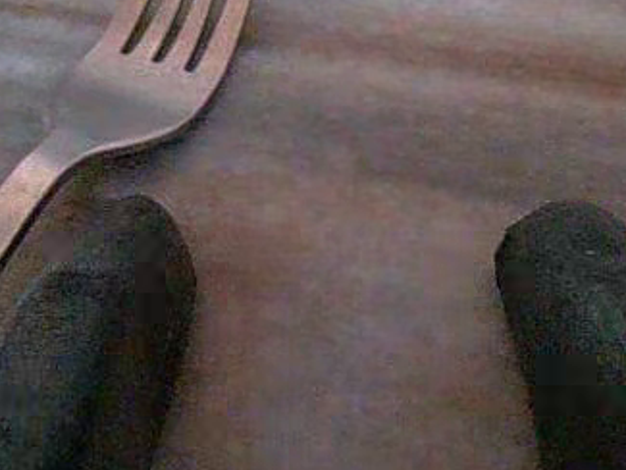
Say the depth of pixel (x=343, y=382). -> 9.6 cm
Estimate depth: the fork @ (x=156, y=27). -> 12.7 cm
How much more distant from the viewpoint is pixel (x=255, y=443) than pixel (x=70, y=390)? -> 2.6 cm
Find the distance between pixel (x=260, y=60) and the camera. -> 12.7 cm
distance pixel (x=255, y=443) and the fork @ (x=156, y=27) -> 7.1 cm
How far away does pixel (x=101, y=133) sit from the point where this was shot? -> 11.2 cm
